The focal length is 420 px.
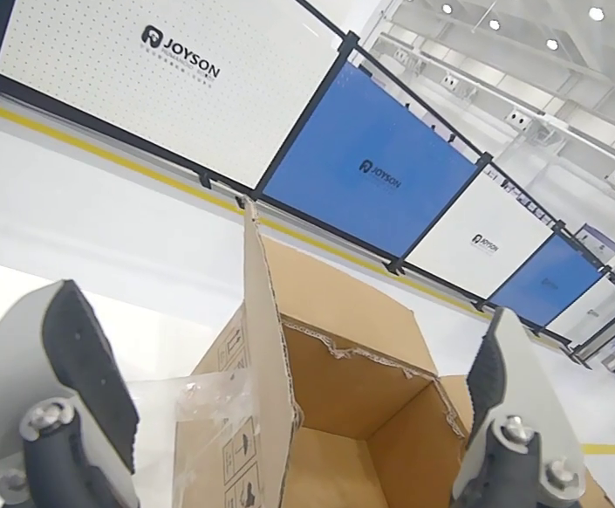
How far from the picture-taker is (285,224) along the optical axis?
285.3 centimetres

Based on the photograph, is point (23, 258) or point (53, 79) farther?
point (53, 79)

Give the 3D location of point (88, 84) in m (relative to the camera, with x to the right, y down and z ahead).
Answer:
(-1.068, -0.830, 2.024)

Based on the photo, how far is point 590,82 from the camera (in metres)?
7.991

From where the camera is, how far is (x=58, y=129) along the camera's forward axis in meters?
2.044

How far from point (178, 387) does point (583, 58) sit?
981.0cm

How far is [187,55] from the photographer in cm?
211.2

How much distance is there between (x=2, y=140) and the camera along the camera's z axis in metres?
1.698

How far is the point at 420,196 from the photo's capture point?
3178mm

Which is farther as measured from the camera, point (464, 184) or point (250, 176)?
point (464, 184)

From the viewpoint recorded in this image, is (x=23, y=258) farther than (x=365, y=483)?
Yes

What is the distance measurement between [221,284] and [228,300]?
0.360ft

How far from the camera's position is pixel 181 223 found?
206.1cm

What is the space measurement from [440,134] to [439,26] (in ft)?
23.603

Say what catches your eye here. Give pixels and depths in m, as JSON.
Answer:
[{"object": "cardboard box", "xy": [331, 469], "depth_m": 0.525}]

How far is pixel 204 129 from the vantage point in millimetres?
2346

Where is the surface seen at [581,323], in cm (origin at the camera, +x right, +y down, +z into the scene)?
(331.1, 83.9, 503.7)

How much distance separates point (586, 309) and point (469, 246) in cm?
233.3
